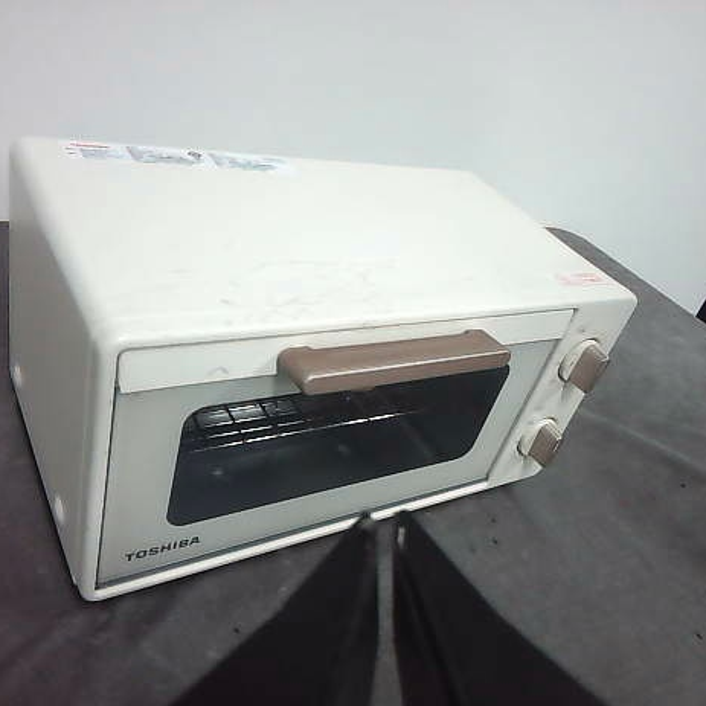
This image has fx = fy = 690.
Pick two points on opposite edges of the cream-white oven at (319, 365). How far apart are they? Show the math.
True span: about 26.8 cm
Edges: (316, 536), (324, 162)
Span in pixels = sqrt((324 - 316)^2 + (536 - 162)^2) = 374 px
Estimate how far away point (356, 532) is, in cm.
11.3
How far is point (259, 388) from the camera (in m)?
0.34
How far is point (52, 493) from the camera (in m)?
0.41
